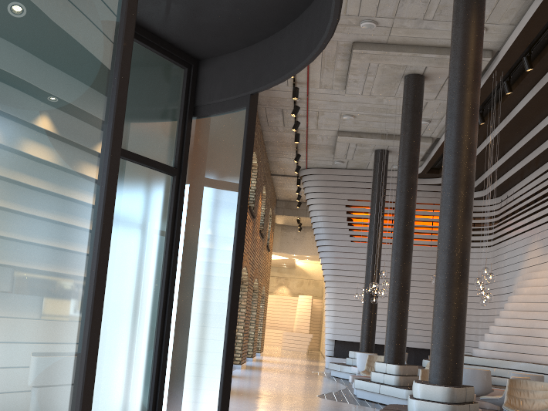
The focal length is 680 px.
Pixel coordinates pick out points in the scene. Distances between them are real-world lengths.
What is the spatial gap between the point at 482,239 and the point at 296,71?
682 inches

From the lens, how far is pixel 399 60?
40.1 feet

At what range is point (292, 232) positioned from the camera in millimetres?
33898

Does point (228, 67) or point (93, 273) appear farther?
point (228, 67)

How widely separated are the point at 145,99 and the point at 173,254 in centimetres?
87

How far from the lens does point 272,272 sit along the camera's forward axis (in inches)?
1637

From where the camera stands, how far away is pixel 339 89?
563 inches

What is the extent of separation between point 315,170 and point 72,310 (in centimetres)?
2004

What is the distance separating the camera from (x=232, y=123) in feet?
12.7

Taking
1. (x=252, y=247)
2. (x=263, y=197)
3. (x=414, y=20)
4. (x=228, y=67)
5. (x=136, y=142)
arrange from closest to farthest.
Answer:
(x=136, y=142) < (x=228, y=67) < (x=414, y=20) < (x=252, y=247) < (x=263, y=197)

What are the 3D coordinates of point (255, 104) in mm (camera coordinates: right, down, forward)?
(-100, -551, 3779)

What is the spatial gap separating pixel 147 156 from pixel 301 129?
13819 mm

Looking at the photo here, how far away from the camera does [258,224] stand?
19.0 m

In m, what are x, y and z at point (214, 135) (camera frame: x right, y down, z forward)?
(-0.35, -0.40, 3.96)

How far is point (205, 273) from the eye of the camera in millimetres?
3794

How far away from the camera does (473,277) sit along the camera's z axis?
19.5m

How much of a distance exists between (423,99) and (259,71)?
9606 millimetres

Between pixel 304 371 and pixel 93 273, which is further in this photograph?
pixel 304 371

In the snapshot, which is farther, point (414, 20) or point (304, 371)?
point (304, 371)

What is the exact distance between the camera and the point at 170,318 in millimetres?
3818

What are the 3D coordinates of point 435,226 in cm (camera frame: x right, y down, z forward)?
(479, 63, 2031)

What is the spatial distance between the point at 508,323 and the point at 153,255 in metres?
12.6

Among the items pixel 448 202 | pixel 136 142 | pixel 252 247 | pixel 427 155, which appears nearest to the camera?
pixel 136 142
